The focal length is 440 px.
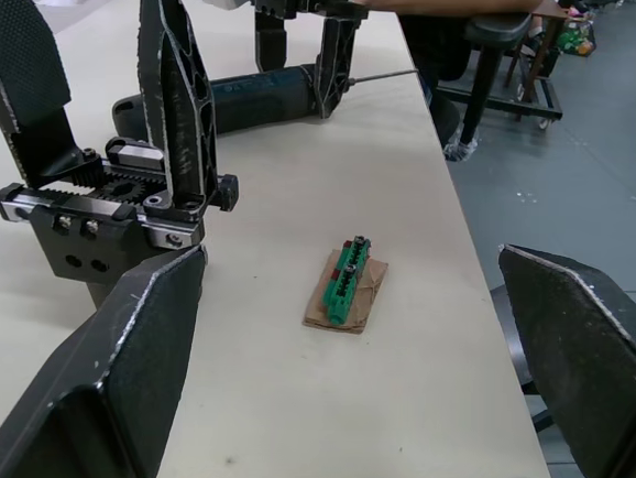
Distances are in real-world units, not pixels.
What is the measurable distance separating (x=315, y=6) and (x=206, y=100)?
0.199 m

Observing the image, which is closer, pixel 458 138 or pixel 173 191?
pixel 173 191

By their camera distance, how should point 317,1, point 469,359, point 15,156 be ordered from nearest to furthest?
point 15,156 → point 469,359 → point 317,1

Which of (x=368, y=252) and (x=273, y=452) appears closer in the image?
(x=273, y=452)

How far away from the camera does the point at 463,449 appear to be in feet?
0.522

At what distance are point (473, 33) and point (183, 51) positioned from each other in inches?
30.86

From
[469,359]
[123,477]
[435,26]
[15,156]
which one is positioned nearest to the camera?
[123,477]

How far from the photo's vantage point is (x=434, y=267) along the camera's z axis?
0.761 feet

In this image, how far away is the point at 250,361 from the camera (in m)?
0.181

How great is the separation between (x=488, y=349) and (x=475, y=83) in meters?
0.832

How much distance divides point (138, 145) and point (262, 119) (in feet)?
0.523

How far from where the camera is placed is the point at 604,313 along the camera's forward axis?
66 millimetres

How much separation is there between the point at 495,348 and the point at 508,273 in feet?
0.365

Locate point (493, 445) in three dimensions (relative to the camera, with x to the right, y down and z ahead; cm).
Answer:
(6.5, 7.7, 16.1)

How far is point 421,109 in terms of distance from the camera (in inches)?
15.21

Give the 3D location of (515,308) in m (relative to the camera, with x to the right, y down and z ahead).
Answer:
(0.043, 0.015, 0.094)

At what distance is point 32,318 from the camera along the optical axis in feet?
0.619

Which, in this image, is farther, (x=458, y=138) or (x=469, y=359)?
(x=458, y=138)

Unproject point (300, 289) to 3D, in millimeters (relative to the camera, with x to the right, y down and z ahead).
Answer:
(-9, 24, 214)

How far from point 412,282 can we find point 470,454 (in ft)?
0.282

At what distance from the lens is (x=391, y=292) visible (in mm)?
217

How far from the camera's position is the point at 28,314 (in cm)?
19.1

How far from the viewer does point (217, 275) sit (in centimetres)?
21.7
